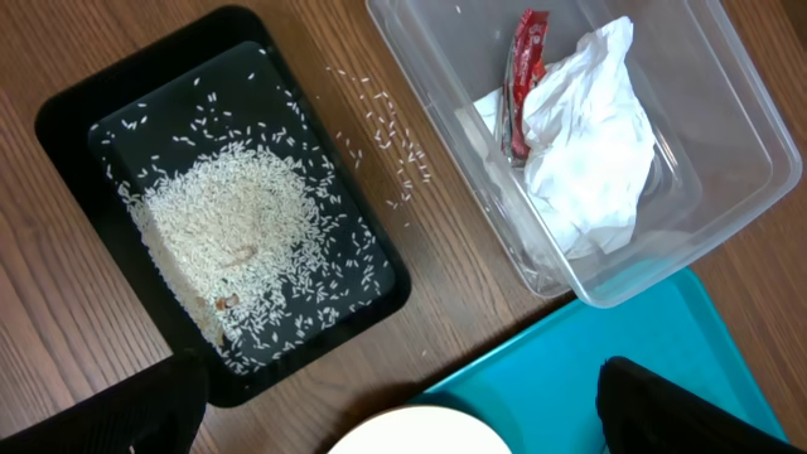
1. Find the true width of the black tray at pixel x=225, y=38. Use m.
0.196 m
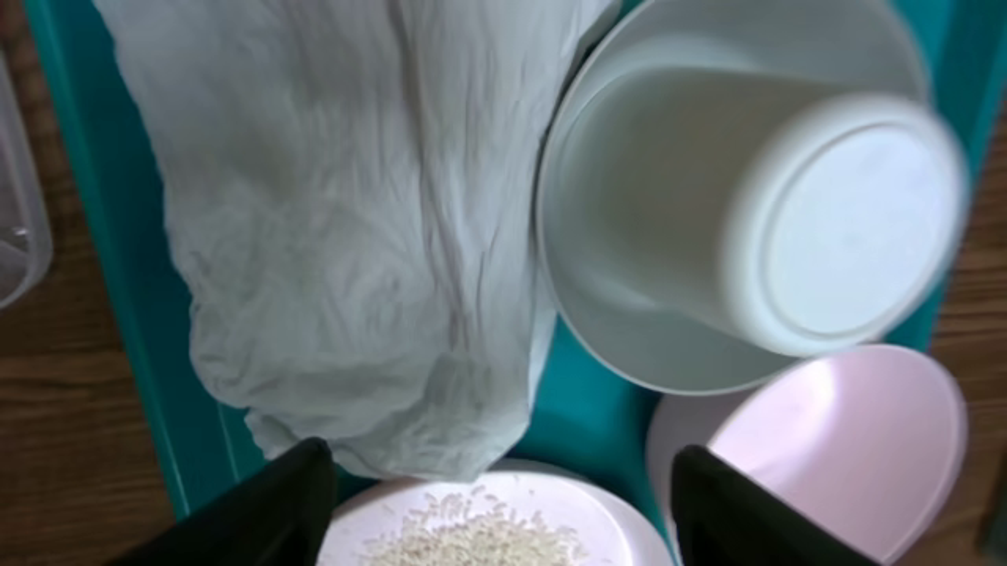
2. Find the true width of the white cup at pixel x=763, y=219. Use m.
0.054 m
